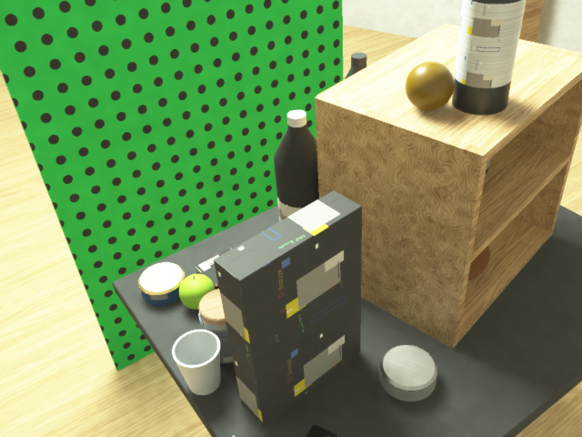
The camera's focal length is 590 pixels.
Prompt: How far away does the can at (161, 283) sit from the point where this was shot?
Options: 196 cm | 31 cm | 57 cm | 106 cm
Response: 106 cm

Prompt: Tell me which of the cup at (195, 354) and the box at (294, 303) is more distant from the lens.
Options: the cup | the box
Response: the cup

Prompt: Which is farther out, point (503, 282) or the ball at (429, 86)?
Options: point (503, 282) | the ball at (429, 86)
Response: point (503, 282)

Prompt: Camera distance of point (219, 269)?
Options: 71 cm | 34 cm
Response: 71 cm

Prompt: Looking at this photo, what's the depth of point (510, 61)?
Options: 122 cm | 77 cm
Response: 77 cm

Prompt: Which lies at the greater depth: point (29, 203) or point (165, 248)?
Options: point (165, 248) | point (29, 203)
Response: point (29, 203)

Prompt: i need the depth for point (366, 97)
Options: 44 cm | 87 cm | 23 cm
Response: 87 cm

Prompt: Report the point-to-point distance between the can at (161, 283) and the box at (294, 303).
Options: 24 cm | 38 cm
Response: 38 cm

